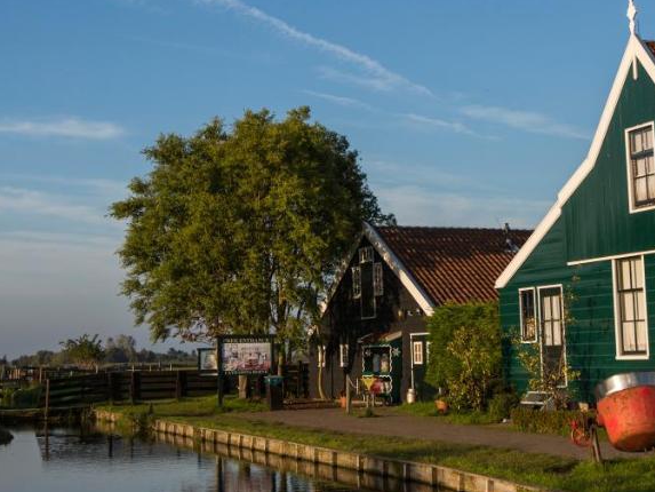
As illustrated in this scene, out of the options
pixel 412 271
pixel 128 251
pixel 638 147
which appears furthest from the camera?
pixel 128 251

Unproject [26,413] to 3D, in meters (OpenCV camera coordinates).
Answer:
(-11.69, 6.48, 46.04)

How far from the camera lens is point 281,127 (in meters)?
41.6

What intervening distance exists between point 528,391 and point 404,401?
447 inches

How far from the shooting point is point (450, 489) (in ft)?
61.3

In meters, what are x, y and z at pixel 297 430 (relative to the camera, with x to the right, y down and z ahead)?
(-0.70, 4.46, 28.28)

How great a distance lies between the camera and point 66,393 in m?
46.5

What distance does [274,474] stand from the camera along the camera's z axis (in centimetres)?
2411

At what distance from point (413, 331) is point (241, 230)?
7829 mm

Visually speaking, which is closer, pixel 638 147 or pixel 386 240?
pixel 638 147

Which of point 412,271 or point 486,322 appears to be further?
point 412,271

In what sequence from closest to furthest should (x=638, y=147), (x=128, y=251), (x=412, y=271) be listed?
(x=638, y=147)
(x=412, y=271)
(x=128, y=251)

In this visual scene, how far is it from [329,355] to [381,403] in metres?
5.75

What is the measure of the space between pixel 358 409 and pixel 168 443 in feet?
19.2

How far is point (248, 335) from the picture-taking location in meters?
39.1

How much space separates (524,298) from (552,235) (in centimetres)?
209

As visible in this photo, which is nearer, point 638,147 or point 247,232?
point 638,147

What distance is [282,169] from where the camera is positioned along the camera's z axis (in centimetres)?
4115

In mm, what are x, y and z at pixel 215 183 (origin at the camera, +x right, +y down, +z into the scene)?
(-4164, -2342, 42883)

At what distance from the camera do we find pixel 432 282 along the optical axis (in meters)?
36.7

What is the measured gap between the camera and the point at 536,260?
26.6m

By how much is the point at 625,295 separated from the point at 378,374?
16.4m

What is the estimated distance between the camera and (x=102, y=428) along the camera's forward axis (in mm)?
42044
